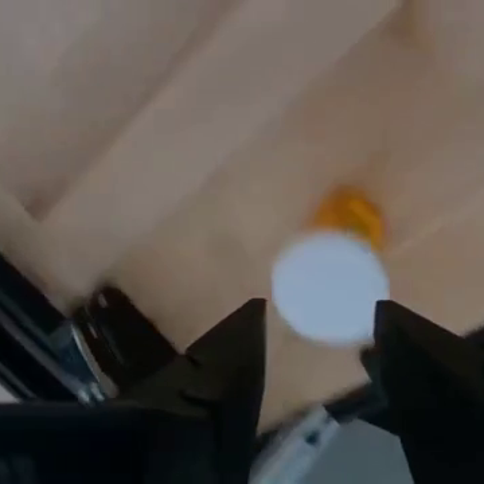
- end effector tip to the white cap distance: 6.8cm.
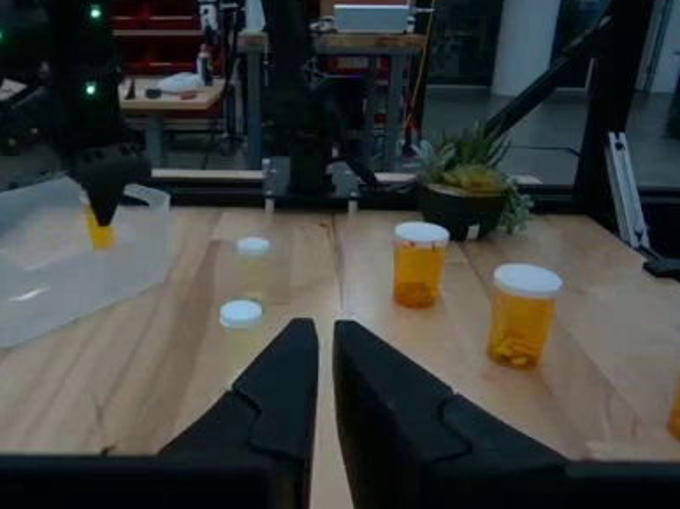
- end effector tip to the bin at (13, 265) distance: 38.2cm.
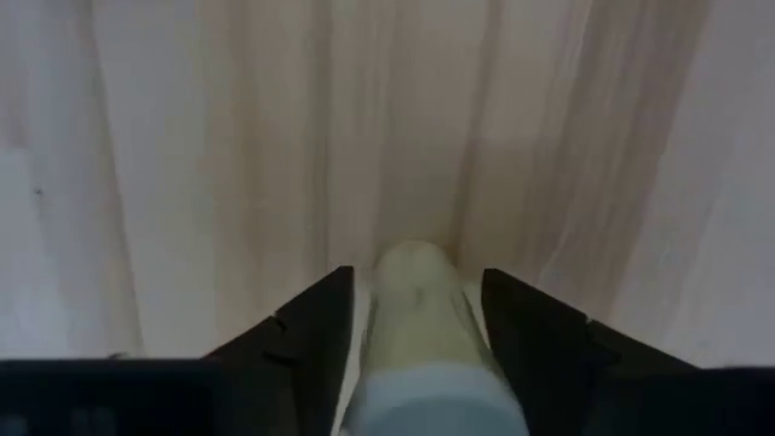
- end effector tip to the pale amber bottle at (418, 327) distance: 3.7cm.
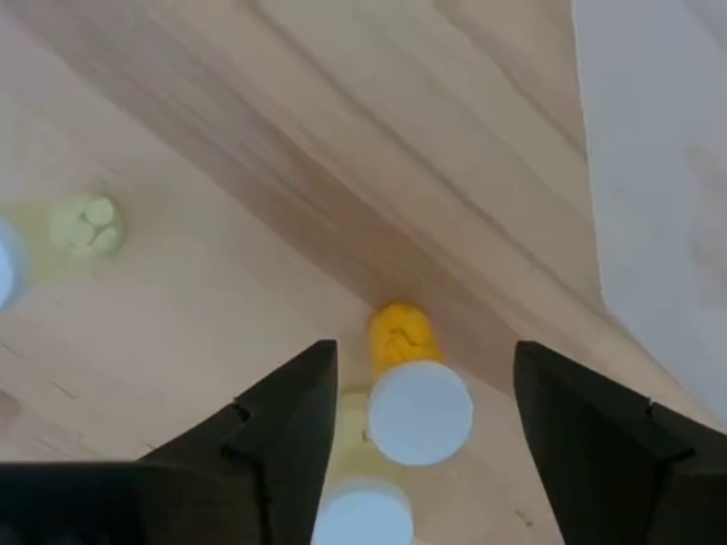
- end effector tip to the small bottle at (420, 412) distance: 2.0cm.
